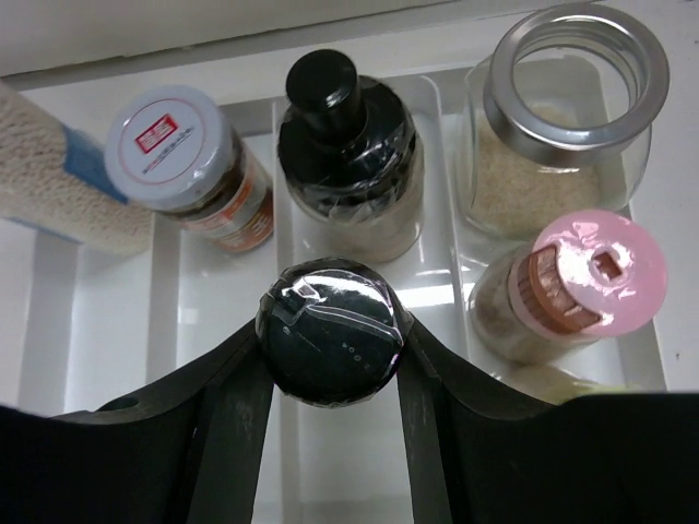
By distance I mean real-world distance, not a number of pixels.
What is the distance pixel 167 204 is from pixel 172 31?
0.704 ft

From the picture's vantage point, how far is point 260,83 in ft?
1.054

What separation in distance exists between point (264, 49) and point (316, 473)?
310 millimetres

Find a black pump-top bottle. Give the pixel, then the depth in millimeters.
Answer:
[347,153], 164 millimeters

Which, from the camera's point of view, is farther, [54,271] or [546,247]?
[54,271]

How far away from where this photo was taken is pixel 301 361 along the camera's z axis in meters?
0.120

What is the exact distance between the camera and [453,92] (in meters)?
0.271

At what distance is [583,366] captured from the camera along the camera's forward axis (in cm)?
23.8

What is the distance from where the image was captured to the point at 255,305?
27.6 centimetres

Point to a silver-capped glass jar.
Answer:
(563, 115)

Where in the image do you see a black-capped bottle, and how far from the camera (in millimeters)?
(331, 344), 120 millimeters

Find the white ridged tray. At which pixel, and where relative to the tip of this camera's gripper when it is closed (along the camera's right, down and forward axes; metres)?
(218,308), offset (-0.081, 0.009, 0.130)

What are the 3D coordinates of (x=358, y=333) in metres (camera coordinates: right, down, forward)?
(0.002, 0.019, 0.120)

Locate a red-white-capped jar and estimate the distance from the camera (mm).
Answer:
[188, 164], 198 mm

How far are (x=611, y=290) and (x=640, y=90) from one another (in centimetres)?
8.7

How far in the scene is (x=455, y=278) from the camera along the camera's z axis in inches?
9.86

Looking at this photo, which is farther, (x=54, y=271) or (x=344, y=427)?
(x=54, y=271)

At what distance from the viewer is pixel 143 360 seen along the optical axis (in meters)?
0.279

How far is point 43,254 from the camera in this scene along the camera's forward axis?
28.5 cm

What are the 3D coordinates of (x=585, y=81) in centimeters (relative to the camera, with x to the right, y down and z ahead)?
(14.1, -11.1, 25.7)

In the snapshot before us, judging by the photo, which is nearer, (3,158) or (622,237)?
(622,237)

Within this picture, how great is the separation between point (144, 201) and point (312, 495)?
7.07 inches

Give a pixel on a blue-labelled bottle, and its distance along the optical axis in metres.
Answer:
(49,186), 0.210 metres
